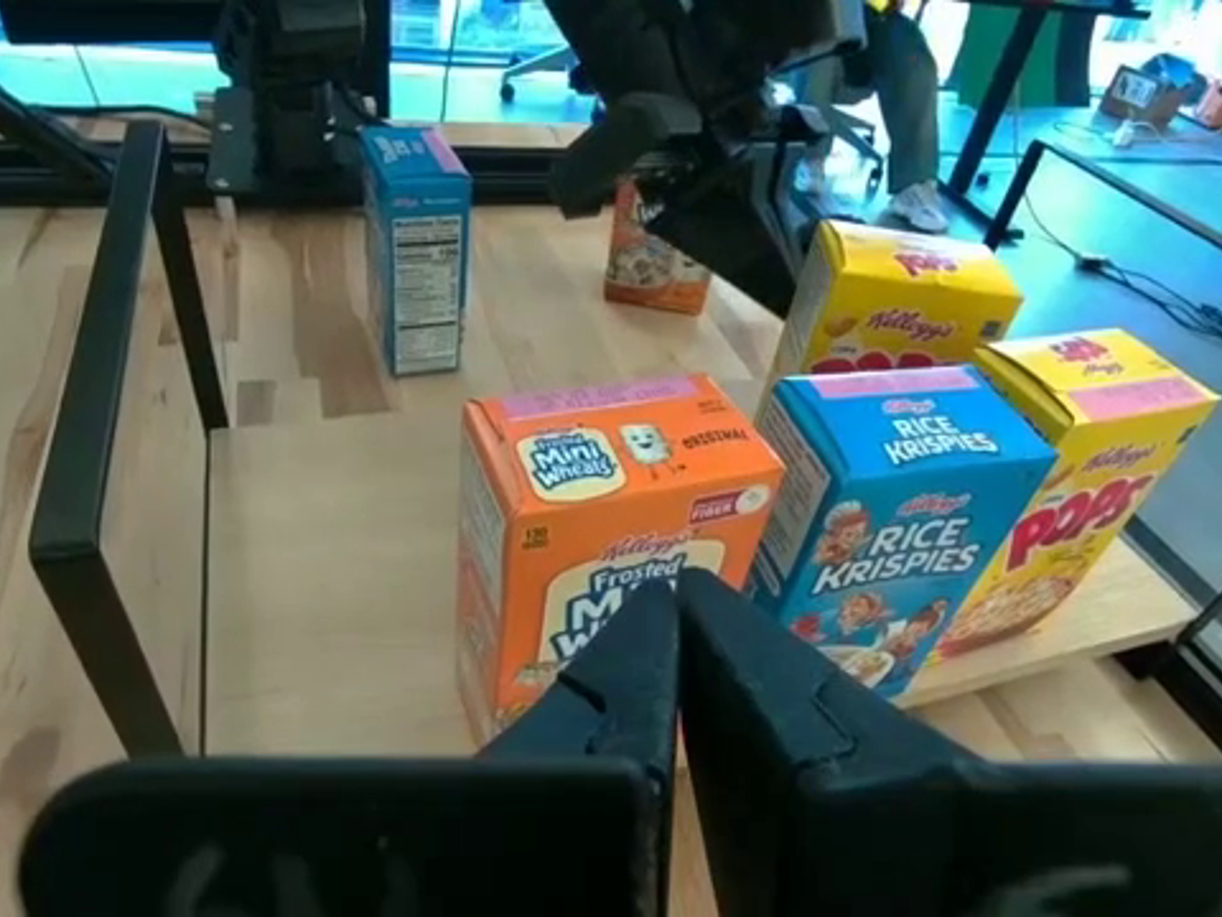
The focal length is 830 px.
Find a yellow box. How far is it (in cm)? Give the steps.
Location: (905, 296)
Endpoints: (791, 301), (1015, 283)
Span in the image = sqrt((1015 - 791)^2 + (301 - 283)^2) = 225 px
Actual span ≈ 7.5 cm
Depth = focal length * actual span / span in the image = 830 * 7.5 / 225 = 27.7 cm
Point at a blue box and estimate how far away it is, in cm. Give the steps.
Location: (418, 182)
Endpoints: (414, 129), (424, 370)
Span in the image = sqrt((424 - 414)^2 + (370 - 129)^2) = 241 px
Actual span ≈ 13.3 cm
Depth = focal length * actual span / span in the image = 830 * 13.3 / 241 = 45.8 cm
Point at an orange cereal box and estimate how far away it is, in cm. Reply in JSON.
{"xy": [655, 278], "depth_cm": 57.5}
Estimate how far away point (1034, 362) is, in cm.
26.1
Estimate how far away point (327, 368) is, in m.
0.487
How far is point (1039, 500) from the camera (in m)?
0.260
